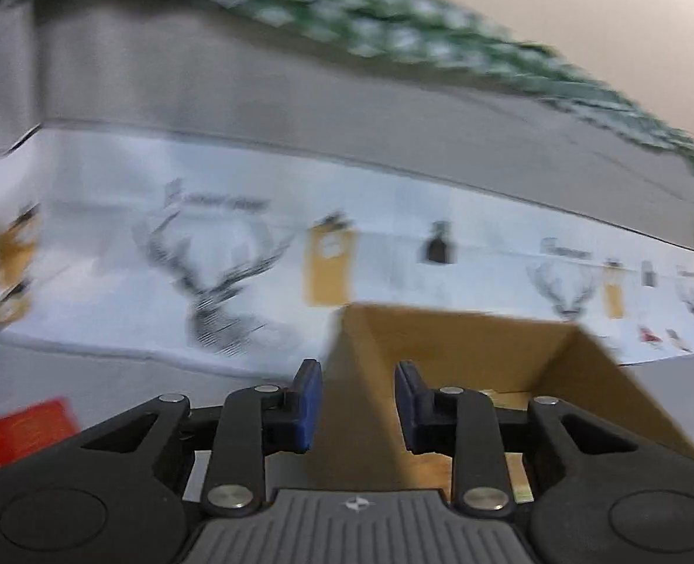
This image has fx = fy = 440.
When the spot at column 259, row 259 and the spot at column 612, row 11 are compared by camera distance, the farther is the spot at column 612, row 11.
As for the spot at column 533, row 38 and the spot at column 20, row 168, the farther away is the spot at column 533, row 38.
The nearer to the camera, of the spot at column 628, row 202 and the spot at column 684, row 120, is the spot at column 628, row 202.
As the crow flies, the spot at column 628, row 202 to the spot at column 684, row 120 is fifty-six centimetres.
